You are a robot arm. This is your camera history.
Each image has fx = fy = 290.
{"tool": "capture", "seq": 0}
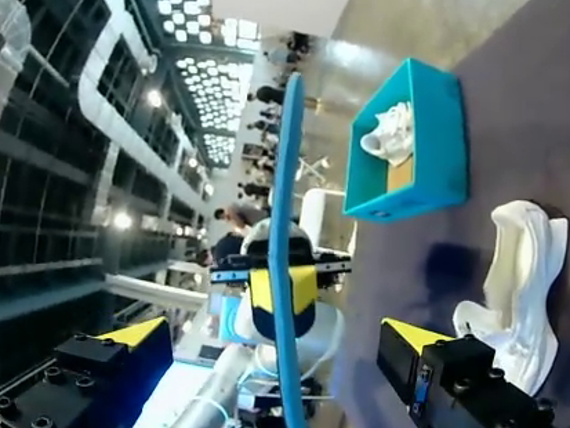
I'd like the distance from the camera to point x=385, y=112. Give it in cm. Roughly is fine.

about 73 cm

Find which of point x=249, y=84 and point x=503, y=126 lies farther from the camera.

point x=249, y=84

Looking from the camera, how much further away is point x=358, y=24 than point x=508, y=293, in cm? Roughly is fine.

about 356 cm

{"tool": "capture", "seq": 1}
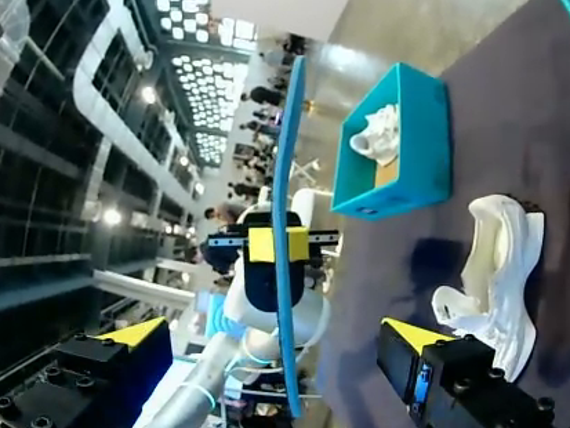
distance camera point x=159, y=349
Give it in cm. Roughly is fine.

about 10 cm

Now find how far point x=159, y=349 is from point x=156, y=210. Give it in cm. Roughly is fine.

about 836 cm

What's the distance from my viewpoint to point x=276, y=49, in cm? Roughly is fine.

about 671 cm

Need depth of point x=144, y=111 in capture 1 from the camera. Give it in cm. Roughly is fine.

about 672 cm

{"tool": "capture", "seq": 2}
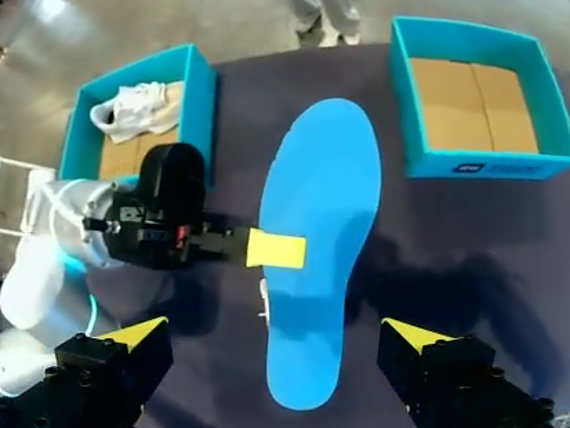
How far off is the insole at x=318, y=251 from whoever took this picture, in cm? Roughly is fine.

about 21 cm

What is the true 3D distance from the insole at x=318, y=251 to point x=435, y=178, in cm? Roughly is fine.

about 44 cm

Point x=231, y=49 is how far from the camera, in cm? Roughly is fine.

about 161 cm

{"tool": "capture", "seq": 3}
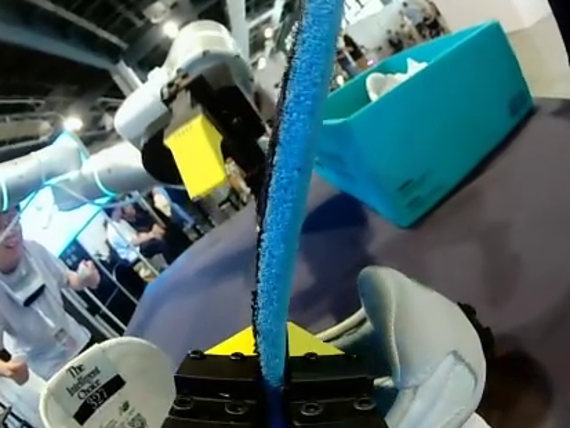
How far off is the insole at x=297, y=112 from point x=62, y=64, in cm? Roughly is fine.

about 675 cm

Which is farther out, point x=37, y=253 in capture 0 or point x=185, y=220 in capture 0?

point x=185, y=220 in capture 0

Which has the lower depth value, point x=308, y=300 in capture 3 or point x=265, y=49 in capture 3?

point x=308, y=300 in capture 3

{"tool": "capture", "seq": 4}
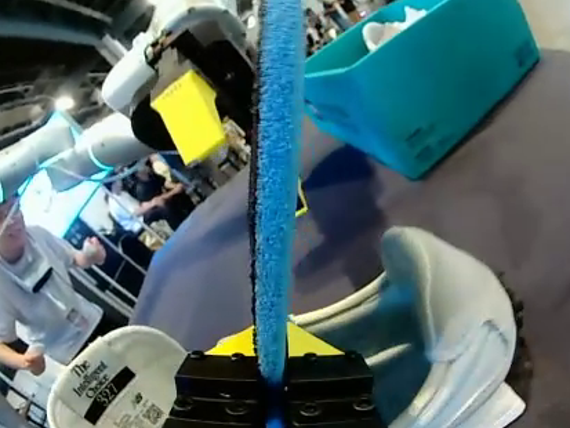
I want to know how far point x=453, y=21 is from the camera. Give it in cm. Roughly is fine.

about 21 cm

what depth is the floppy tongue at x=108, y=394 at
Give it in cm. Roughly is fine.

about 10 cm

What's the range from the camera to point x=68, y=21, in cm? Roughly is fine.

about 360 cm

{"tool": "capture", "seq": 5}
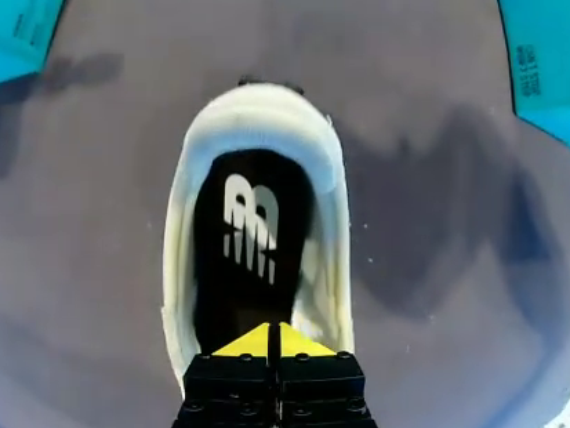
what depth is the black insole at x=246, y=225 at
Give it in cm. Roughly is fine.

about 15 cm

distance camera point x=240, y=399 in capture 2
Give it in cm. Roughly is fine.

about 54 cm

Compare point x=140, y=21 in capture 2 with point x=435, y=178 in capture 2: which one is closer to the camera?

point x=435, y=178 in capture 2

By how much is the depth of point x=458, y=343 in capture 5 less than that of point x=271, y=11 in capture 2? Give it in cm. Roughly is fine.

137 cm

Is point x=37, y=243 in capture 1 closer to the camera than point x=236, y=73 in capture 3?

nope

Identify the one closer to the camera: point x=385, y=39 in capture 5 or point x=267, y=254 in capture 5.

point x=267, y=254 in capture 5

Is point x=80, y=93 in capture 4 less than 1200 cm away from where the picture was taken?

yep

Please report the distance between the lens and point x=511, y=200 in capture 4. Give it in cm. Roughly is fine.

about 18 cm

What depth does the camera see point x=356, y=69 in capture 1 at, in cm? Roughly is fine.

about 362 cm

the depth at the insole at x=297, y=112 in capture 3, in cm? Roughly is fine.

about 5 cm

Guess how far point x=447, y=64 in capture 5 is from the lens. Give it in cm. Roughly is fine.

about 19 cm

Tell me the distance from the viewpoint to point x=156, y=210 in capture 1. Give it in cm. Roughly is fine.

about 765 cm

